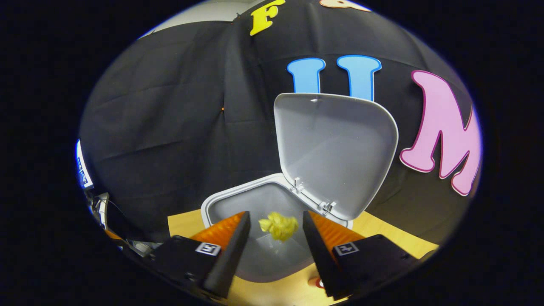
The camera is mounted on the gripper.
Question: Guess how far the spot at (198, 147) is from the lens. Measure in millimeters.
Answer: 705 millimeters

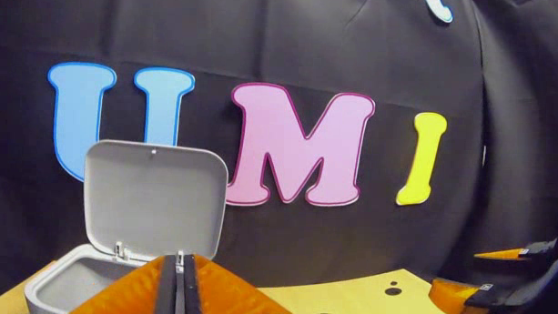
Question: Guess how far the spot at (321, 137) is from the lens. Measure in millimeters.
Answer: 693 millimeters

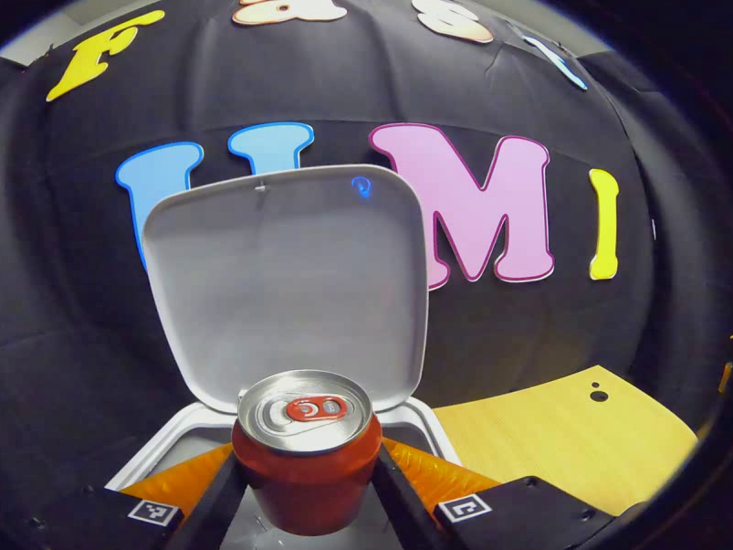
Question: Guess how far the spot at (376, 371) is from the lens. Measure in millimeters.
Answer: 215 millimeters

